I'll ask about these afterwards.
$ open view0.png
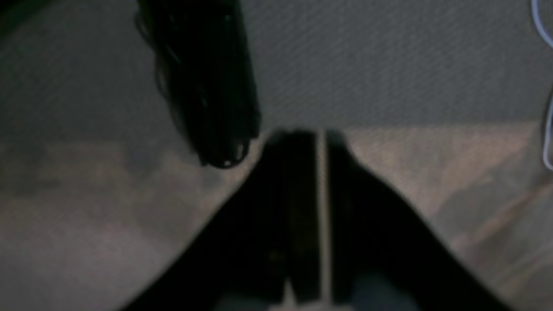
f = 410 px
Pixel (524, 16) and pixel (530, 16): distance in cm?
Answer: 0.3 cm
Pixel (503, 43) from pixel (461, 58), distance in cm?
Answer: 2.3 cm
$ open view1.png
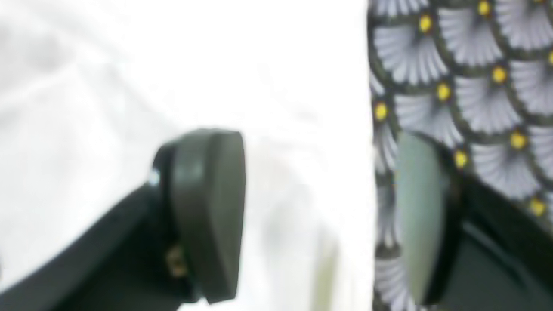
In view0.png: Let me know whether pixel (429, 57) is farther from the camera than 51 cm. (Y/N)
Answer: N
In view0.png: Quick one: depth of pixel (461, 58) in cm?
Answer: 22.0 cm
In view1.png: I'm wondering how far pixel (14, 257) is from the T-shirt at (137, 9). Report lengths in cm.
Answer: 10.0 cm
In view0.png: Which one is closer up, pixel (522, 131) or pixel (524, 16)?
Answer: pixel (524, 16)
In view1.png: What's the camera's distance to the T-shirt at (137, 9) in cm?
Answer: 16.7 cm
